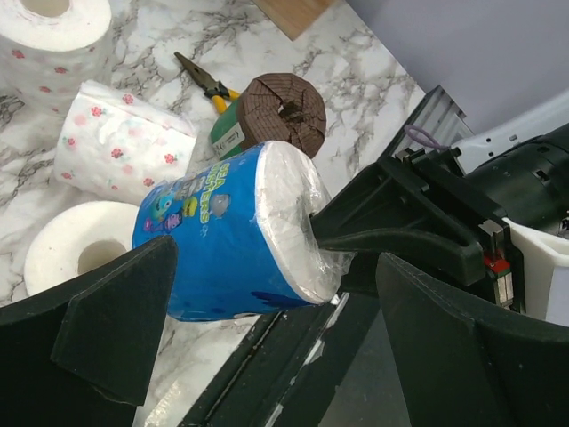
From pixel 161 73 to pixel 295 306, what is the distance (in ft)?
1.333

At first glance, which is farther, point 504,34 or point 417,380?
point 504,34

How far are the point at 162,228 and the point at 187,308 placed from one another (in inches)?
2.06

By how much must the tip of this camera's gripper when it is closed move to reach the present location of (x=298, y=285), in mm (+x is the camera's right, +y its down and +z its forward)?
(13, 17, 38)

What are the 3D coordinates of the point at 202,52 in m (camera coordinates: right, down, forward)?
(-0.125, -0.243, 0.510)

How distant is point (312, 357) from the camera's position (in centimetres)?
46.4

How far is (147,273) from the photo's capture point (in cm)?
11.9

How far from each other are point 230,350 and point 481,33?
27.02 inches

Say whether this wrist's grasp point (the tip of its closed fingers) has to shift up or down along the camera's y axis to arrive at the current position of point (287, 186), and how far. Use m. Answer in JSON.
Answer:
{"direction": "up", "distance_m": 0.037}

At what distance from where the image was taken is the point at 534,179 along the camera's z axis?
183 millimetres

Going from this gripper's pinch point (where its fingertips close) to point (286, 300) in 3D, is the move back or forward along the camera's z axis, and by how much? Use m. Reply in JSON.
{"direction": "forward", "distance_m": 0.048}

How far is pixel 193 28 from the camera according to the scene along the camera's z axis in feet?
1.687

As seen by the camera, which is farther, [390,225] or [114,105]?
[114,105]

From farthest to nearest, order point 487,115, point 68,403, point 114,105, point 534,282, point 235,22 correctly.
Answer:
point 487,115 > point 235,22 > point 114,105 > point 534,282 > point 68,403

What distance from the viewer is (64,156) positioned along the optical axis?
316 millimetres

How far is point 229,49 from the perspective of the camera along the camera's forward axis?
0.534 m

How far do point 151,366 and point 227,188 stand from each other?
0.323 ft

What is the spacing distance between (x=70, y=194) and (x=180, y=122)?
0.513 feet

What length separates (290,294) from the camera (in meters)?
0.192

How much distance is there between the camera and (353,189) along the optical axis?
229 mm

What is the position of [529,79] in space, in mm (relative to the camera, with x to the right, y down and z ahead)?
(453, -258, 643)

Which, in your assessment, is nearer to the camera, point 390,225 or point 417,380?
point 417,380

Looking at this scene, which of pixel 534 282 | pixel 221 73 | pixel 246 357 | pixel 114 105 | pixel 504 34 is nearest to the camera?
pixel 534 282

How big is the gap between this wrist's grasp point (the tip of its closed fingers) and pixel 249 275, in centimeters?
4.2

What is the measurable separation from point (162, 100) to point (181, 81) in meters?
0.043

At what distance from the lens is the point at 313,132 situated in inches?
16.04

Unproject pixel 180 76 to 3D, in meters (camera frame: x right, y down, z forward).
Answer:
(-0.150, -0.197, 0.485)
